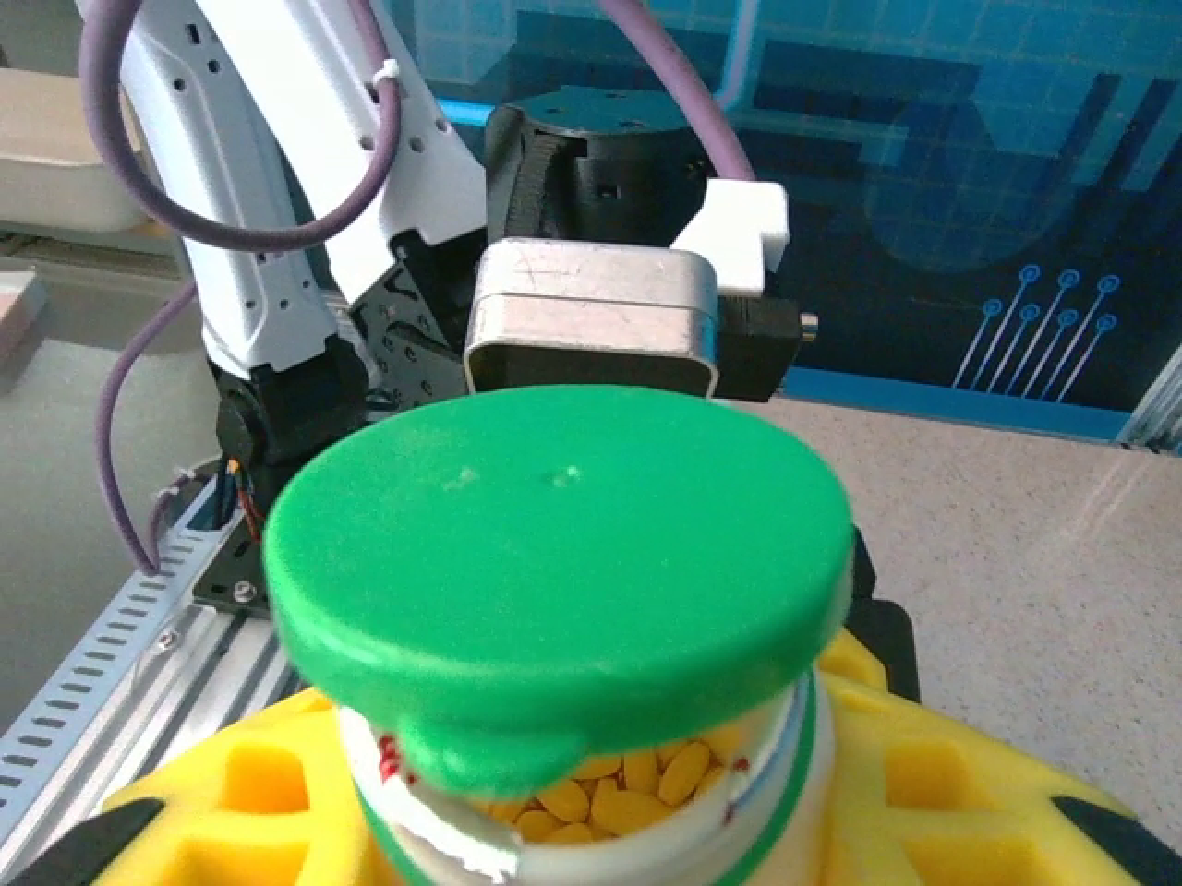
the green lid seen at (536,580) physical width (metres): 0.044
the green lid seen at (536,580) observed depth (metres): 0.049
